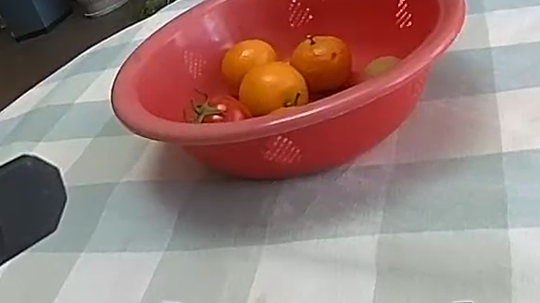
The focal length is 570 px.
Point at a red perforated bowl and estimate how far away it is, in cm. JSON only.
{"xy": [387, 7], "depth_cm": 34.0}
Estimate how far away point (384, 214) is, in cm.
24.5
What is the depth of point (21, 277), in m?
0.279
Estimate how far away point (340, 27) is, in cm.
36.7
